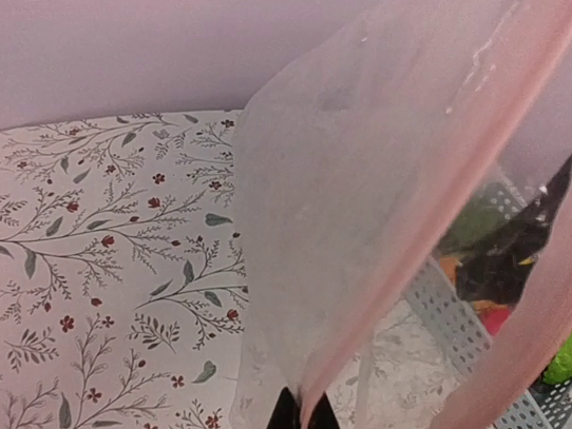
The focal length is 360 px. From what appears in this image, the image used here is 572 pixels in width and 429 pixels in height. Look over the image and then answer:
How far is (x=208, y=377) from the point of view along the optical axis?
309 millimetres

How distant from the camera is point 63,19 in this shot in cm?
36.3

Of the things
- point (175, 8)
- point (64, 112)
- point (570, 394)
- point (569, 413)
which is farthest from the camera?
point (64, 112)

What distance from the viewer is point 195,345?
32.6cm

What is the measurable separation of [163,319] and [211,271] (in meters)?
0.075

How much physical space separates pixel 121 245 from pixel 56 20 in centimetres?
31.1

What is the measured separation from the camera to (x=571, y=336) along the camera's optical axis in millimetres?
312

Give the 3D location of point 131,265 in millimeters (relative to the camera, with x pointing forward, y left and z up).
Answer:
(363, 168, -54)

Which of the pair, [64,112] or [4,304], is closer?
[4,304]

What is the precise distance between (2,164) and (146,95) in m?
0.243

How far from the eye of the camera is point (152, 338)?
1.051 ft

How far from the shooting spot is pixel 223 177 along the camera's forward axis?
0.460 metres

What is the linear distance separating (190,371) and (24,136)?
0.432m

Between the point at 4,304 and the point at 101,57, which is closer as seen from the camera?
the point at 4,304

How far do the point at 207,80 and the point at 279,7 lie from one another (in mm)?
153

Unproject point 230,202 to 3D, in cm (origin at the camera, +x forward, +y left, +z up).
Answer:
(43.8, 6.8, 1.4)

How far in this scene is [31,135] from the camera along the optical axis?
44.9cm

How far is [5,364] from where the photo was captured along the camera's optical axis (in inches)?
10.45

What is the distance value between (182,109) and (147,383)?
0.410 meters

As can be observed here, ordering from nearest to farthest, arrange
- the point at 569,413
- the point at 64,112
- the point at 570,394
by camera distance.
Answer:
the point at 569,413
the point at 570,394
the point at 64,112

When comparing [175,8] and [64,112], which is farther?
[64,112]

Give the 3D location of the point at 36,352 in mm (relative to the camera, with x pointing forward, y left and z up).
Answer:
(282, 250, -136)

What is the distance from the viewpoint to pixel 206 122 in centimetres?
52.0
